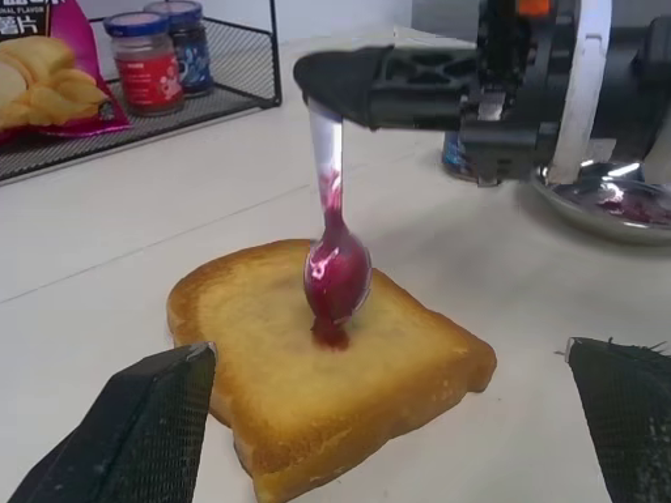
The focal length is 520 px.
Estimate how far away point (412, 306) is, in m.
0.240
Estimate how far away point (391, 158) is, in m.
0.431
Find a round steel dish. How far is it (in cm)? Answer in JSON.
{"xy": [601, 192], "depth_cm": 36.7}
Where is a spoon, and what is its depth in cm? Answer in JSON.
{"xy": [339, 264], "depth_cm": 21.0}
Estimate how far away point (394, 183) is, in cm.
39.5
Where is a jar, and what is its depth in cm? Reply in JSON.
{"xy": [140, 42], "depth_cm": 46.8}
